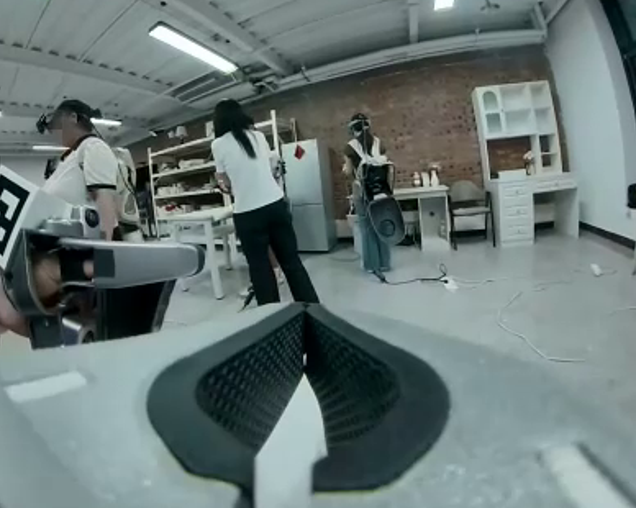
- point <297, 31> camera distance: 87 in
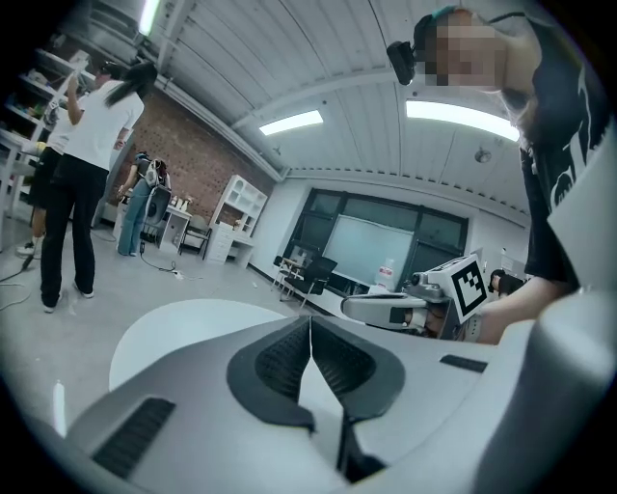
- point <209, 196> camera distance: 108 in
